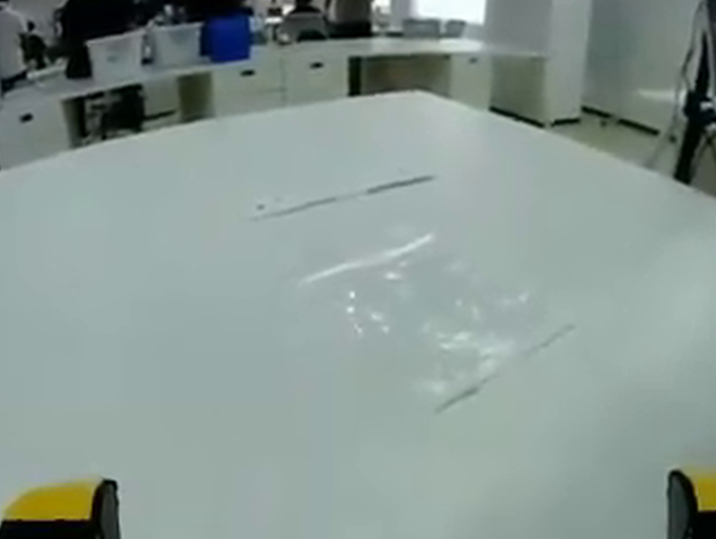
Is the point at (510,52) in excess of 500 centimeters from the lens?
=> nope
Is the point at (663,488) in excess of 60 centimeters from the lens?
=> nope
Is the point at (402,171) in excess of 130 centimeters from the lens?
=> nope
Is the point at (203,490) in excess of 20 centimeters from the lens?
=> yep
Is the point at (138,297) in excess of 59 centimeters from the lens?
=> nope
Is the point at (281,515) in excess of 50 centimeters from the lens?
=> nope
